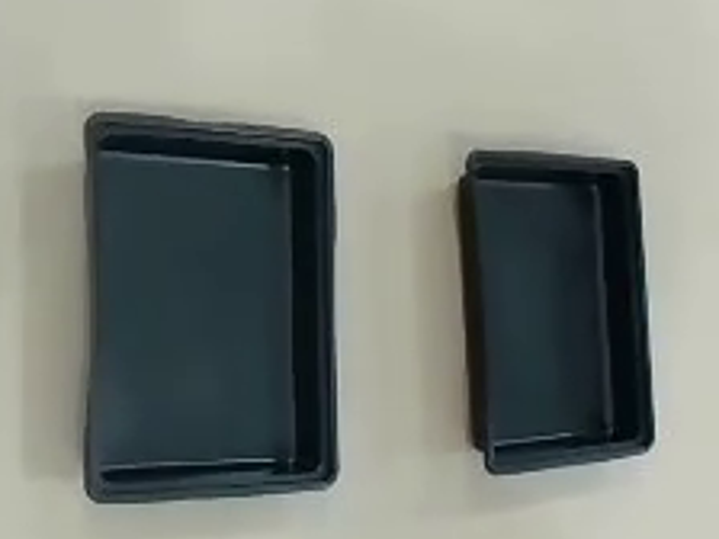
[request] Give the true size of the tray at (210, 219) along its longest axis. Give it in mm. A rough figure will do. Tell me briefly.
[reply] Probably 188 mm.
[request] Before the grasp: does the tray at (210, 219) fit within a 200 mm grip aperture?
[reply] Yep.
